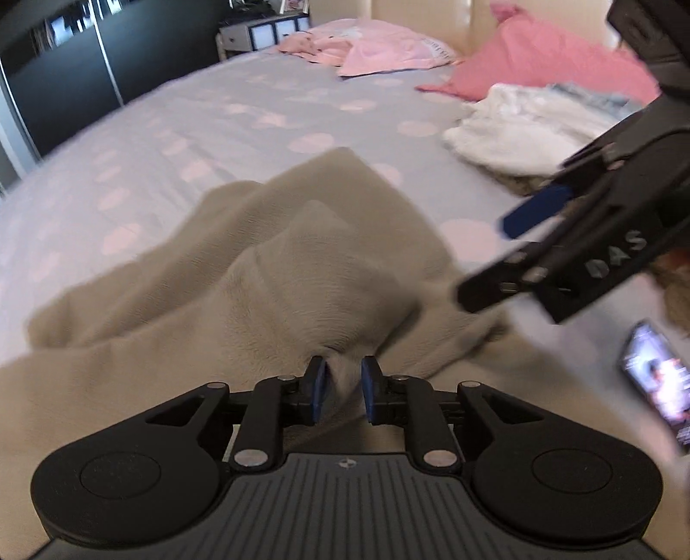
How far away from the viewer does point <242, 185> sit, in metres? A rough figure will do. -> 0.29 metres.
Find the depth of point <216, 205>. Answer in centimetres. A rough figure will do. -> 28 centimetres.
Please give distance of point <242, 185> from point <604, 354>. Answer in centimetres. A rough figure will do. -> 38 centimetres.
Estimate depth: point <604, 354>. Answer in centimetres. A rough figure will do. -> 23 centimetres.
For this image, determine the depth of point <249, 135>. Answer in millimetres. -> 520 millimetres.
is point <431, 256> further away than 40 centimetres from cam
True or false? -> False.
